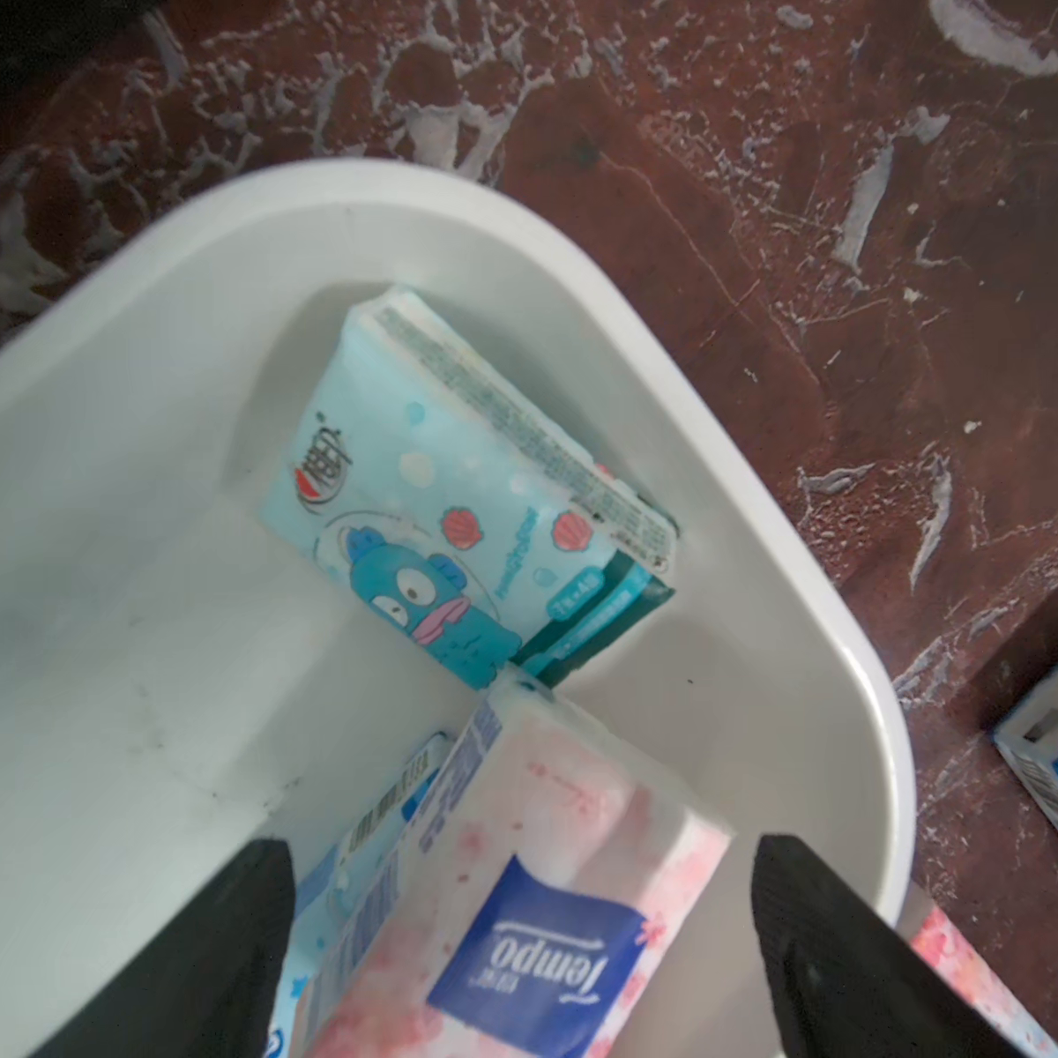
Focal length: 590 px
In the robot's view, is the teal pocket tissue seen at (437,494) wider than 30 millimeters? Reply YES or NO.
YES
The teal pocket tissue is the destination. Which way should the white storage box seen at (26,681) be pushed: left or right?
Right
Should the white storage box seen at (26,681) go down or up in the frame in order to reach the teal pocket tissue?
Up
